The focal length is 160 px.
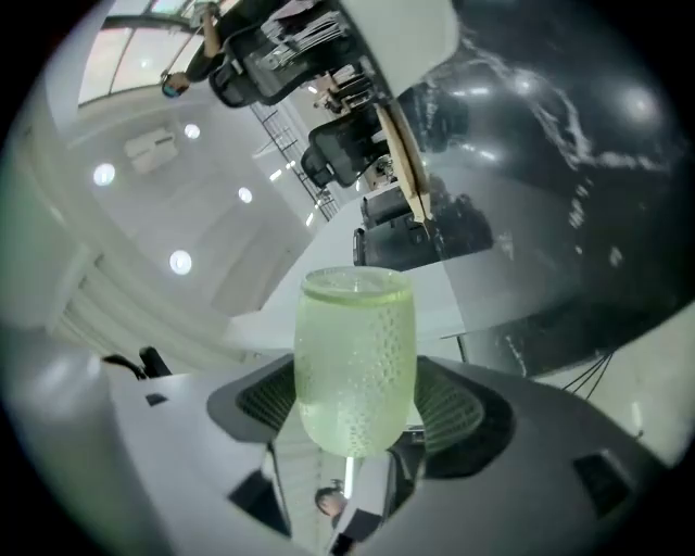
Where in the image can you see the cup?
(355, 357)

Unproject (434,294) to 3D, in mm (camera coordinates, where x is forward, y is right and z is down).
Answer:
(632, 347, 77)

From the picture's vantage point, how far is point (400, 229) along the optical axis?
118.9 centimetres

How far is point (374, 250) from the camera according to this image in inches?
47.79

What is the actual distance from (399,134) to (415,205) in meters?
0.155

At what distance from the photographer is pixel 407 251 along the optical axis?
1053 millimetres

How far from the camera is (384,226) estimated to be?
4.260 ft

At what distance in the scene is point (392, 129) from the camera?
250 millimetres

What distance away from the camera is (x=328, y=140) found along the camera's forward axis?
2.905 feet

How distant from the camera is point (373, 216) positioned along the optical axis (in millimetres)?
1754

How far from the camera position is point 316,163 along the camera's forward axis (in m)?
1.011

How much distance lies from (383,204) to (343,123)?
1.016 metres

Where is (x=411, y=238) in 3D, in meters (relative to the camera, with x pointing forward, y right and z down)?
(1.089, 0.419, -0.264)
